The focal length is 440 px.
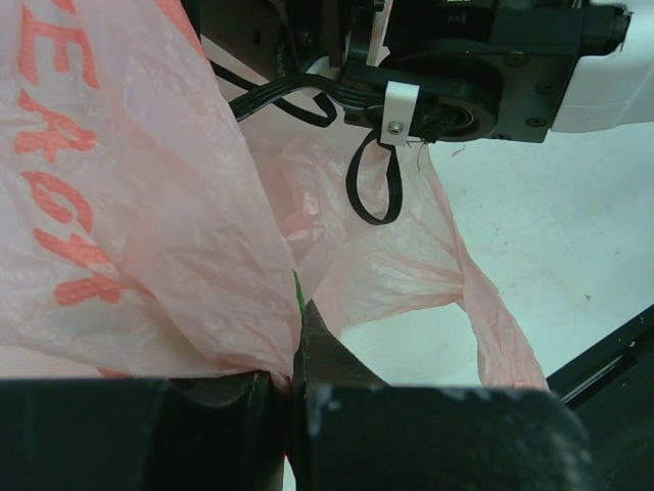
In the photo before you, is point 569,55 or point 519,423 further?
point 569,55

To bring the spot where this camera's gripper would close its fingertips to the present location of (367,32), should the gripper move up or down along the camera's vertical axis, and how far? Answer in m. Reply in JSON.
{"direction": "up", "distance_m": 0.088}

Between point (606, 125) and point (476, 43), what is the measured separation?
0.062 m

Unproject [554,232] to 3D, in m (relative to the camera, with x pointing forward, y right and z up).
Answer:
(0.372, 0.188, 0.010)

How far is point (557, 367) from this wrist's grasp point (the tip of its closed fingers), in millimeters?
302

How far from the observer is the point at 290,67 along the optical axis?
0.163 metres

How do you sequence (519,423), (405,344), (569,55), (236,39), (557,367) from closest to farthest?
(519,423) → (569,55) → (236,39) → (405,344) → (557,367)

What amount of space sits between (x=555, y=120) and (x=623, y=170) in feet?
0.990

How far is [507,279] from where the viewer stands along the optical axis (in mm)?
356

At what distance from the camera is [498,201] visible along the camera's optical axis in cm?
35.9

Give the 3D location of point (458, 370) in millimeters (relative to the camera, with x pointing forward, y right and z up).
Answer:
(337, 99, -95)

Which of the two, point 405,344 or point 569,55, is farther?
point 405,344

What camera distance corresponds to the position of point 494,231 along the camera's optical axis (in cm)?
35.6

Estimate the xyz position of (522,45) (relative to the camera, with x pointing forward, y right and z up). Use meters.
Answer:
(0.132, 0.057, 0.058)

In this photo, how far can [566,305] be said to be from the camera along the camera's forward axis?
0.370 m

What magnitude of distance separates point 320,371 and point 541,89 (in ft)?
0.393

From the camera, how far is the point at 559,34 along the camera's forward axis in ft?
0.425

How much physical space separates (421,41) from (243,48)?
2.63 inches

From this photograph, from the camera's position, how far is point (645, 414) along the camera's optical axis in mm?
380

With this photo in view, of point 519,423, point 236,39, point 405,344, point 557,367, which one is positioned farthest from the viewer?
point 557,367

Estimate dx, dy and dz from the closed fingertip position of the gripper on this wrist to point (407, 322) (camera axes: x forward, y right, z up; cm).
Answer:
(17.8, 7.0, -3.8)

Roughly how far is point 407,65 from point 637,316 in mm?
365

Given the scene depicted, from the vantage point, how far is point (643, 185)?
40.5cm

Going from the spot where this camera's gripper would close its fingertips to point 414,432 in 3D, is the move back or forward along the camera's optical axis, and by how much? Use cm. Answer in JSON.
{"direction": "back", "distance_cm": 11.8}

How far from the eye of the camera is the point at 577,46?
0.128 m

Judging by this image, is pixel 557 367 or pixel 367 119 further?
pixel 557 367

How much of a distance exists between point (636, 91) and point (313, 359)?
13.4 centimetres
